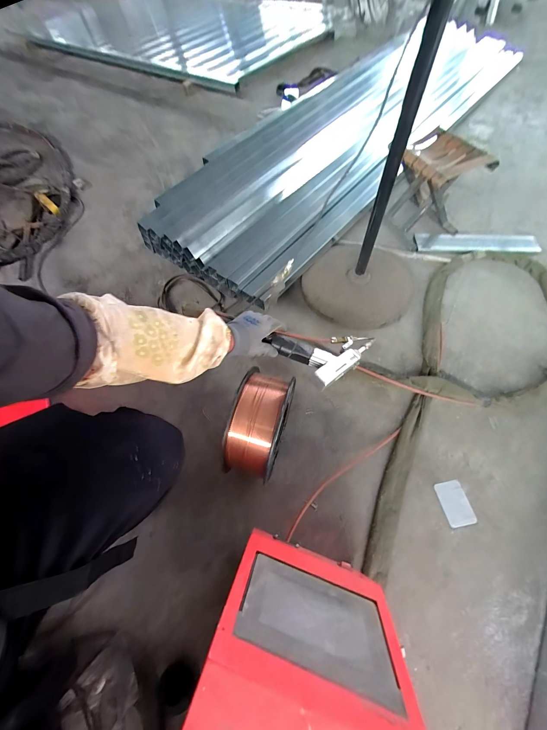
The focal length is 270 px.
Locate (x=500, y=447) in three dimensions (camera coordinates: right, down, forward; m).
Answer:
(0.620, 0.226, 0.745)

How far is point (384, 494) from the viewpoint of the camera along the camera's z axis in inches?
26.89

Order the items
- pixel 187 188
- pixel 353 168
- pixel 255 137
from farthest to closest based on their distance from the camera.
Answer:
pixel 255 137, pixel 353 168, pixel 187 188

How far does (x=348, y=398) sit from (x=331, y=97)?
173.7 centimetres

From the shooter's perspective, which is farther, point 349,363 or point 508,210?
point 508,210

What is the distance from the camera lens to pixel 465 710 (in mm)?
515

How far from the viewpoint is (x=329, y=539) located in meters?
0.667

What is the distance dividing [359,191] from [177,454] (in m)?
1.357

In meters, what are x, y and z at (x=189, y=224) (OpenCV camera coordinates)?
(-0.329, -0.553, 1.071)

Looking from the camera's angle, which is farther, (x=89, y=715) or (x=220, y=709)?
(x=89, y=715)

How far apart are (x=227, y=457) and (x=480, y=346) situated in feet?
2.869

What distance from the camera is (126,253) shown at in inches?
49.14

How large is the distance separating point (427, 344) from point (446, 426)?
0.269 m

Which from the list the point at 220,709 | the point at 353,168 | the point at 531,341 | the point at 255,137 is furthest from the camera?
the point at 255,137

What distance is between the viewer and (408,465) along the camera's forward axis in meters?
0.718

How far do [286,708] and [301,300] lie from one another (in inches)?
37.00

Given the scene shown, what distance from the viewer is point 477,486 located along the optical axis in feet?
2.317

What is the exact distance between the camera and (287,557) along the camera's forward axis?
1.593ft

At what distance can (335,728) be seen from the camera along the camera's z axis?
0.275 m

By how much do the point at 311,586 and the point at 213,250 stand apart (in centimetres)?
103.6

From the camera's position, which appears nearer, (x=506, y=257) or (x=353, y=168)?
(x=506, y=257)

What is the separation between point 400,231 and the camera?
1.139 metres

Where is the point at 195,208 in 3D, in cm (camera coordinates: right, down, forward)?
(-30.1, -60.6, 105.8)
